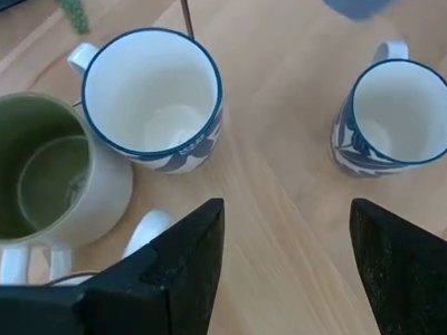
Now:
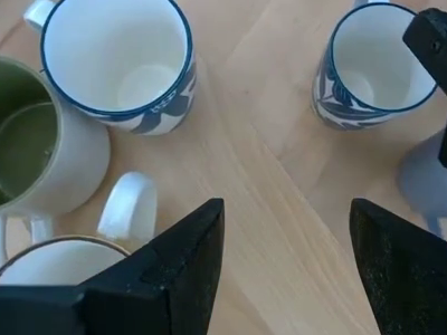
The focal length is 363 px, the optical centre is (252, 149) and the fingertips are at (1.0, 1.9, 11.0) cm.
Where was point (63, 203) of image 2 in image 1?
[83, 236]
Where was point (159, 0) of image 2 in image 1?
[192, 49]
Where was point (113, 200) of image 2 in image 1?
[136, 238]
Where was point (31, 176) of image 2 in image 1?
[59, 209]
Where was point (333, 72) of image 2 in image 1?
[353, 122]
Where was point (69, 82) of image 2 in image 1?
[104, 121]
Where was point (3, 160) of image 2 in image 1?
[31, 190]
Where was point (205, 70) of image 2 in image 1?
[228, 115]
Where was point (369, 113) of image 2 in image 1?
[387, 164]
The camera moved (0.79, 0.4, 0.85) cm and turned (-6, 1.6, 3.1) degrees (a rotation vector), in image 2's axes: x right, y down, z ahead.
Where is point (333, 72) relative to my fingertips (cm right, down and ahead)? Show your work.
In image 1: (353, 122)
Lens distortion: small
Corrected for the turn = (353, 122) rotated by (6, -1.6, -3.1) degrees = (341, 78)
Shift in x = 341 - 333 = 8 px, too small to triangulate
Depth by eye ≈ 26.5 cm
Right of the camera = (x - centre x) · depth / focal length = (333 - 252) · 26.5 / 363 = 5.9 cm
Down from the camera = (y - centre y) · depth / focal length = (72 - 149) · 26.5 / 363 = -5.6 cm
Offset = (right, down, depth) - fingertips = (5.9, -5.6, 26.5) - (1.0, 1.9, 11.0) = (4.9, -7.5, 15.5) cm
Between the fingers? no
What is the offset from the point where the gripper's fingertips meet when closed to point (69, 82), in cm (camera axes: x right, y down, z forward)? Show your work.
In image 1: (104, 121)
Lens distortion: small
Corrected for the turn = (104, 121) rotated by (6, -1.6, -3.1) degrees = (88, 90)
Shift in x = 88 - 69 = 19 px
Pixels from centre = 88 - 252 = -164 px
Depth = (focal length · move right - pixels from centre · move ahead) / shift = (363 · 0.79 - (-164) · 0.85) / 19 = (286.77 - (-139.4)) / 19 = 426.17 / 19 = 22.4 cm
Right of the camera = (x - centre x) · depth / focal length = (69 - 252) · 22.4 / 363 = -11.3 cm
Down from the camera = (y - centre y) · depth / focal length = (82 - 149) · 22.4 / 363 = -4.1 cm
Offset = (right, down, depth) - fingertips = (-11.3, -4.1, 22.4) - (1.0, 1.9, 11.0) = (-12.3, -6.0, 11.4) cm
Between the fingers? no
